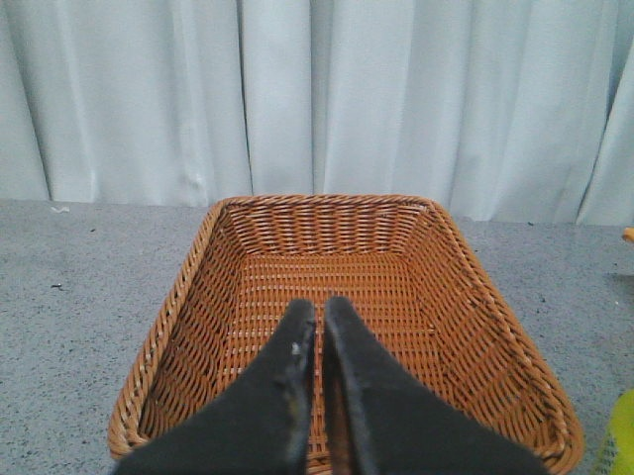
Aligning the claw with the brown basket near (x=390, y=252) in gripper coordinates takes 85 mm to the right and 149 mm down.
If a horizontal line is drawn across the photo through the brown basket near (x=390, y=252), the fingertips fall below it.
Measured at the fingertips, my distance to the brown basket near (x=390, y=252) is 419 mm.
